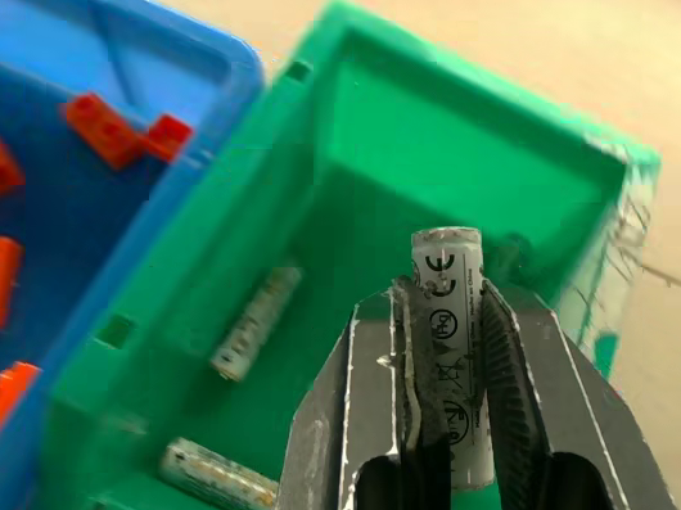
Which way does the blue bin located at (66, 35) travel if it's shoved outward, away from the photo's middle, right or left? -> left
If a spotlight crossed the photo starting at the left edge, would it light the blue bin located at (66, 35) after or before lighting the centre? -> before
